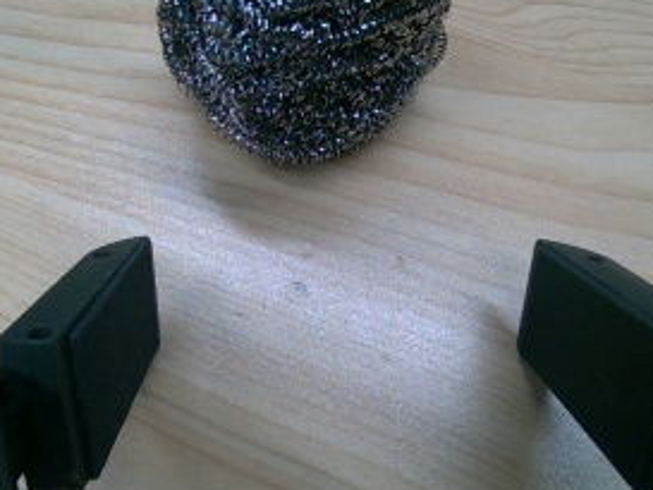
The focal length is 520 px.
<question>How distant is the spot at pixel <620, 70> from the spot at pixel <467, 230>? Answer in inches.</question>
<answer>Just about 2.8 inches.</answer>
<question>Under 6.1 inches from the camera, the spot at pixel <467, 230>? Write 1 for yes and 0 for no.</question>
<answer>1</answer>
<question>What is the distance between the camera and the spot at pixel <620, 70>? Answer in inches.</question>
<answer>It's roughly 5.8 inches from the lens.</answer>
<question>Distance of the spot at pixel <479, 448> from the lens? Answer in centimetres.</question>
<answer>Around 9.7 centimetres.</answer>
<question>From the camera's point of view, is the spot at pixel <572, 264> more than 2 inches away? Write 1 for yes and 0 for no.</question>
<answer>1</answer>
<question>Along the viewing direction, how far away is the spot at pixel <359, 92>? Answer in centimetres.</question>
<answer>It's 10.5 centimetres away.</answer>
